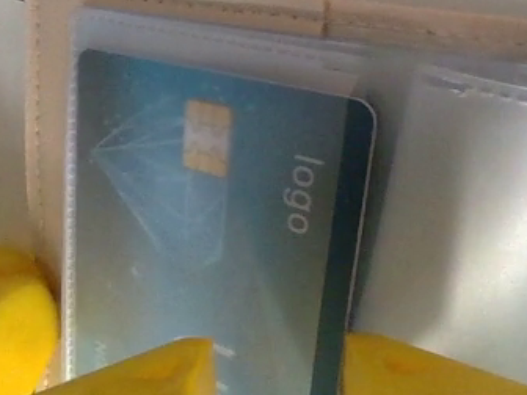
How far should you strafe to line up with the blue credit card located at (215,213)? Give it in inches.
left by 0.4
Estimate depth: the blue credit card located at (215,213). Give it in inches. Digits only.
4.0
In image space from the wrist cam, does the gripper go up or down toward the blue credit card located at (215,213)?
up
